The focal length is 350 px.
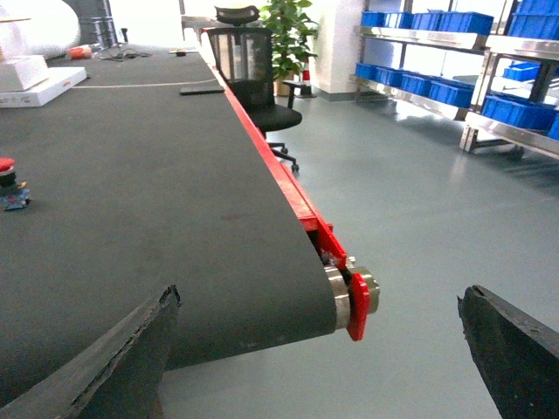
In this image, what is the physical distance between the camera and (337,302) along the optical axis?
1.420 ft

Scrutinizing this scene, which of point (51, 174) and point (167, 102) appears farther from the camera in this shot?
point (167, 102)

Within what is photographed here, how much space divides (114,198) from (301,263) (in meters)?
0.361

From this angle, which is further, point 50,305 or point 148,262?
point 148,262

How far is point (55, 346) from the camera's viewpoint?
1.153 feet

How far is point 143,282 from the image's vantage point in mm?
425

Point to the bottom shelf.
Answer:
(410, 99)

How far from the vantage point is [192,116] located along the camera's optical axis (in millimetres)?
1057

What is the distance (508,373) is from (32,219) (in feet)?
2.104

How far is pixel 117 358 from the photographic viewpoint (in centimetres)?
7.1

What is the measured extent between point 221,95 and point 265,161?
66.1cm

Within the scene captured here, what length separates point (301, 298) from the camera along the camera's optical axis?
1.386ft

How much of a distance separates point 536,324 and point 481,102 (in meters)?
3.224

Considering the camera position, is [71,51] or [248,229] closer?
[248,229]

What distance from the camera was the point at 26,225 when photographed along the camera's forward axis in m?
0.527

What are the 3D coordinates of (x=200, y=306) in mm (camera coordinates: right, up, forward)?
(-96, -101, 395)

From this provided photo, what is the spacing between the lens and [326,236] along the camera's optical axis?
525 mm

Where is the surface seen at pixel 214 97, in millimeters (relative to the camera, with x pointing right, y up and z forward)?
(-260, 439, 1277)
